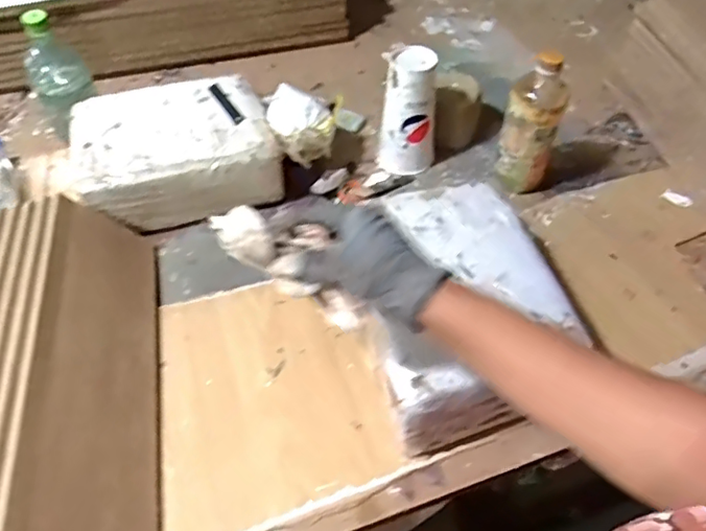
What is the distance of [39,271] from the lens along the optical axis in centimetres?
62.3

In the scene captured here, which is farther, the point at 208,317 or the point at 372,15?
the point at 372,15

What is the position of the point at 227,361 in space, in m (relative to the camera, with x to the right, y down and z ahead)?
(-0.144, 0.109, 0.680)

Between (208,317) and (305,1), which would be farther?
(305,1)

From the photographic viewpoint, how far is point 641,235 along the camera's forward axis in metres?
0.809

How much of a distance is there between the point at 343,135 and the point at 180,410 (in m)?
0.509

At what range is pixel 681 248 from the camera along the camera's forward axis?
80.0cm

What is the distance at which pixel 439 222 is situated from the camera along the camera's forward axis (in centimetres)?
68.6

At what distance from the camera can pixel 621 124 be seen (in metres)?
1.008

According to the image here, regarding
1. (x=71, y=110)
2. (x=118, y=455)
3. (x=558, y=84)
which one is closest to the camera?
(x=118, y=455)

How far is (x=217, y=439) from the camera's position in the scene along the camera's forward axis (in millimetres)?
613

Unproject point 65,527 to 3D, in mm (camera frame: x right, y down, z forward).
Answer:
(-227, 206, 470)

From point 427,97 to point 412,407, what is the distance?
18.53 inches

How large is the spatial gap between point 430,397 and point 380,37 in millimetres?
845

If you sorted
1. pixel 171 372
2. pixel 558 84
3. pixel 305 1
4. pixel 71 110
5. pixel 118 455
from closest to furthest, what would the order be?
pixel 118 455 → pixel 171 372 → pixel 558 84 → pixel 71 110 → pixel 305 1

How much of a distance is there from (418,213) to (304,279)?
0.269 m

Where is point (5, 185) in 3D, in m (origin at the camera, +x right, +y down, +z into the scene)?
(-0.467, -0.108, 0.802)

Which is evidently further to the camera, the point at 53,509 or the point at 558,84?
the point at 558,84

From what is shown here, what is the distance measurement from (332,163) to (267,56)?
0.287 metres

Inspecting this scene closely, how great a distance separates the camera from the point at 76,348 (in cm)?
59.0

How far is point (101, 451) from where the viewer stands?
21.38 inches

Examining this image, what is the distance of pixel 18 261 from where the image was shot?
63.6cm

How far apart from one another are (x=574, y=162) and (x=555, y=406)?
673 mm
